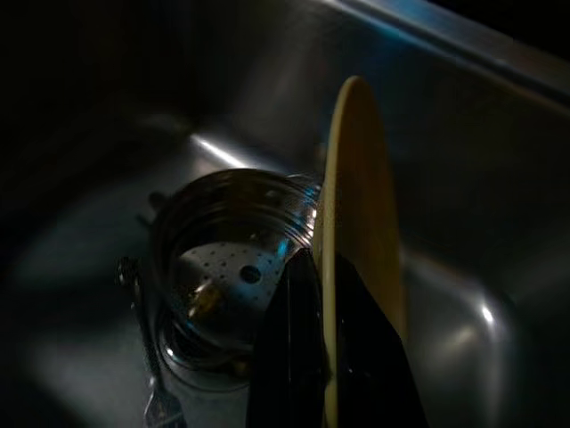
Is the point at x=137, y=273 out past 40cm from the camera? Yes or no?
No.
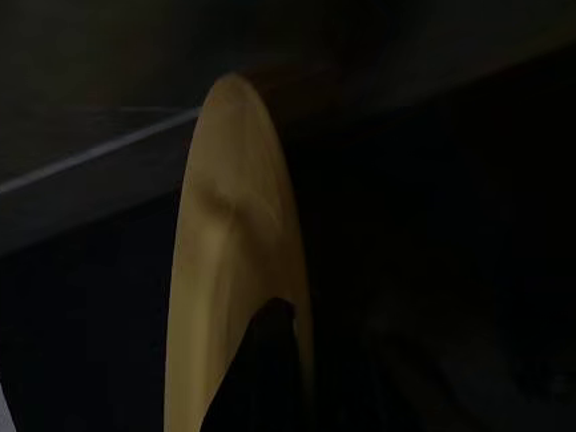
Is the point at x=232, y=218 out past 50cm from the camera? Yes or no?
No.
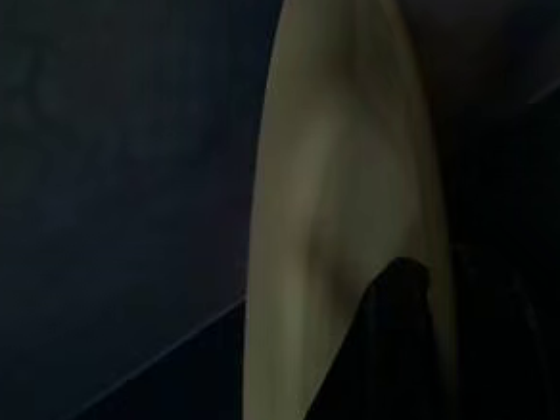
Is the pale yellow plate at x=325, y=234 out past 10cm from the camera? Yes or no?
Yes.
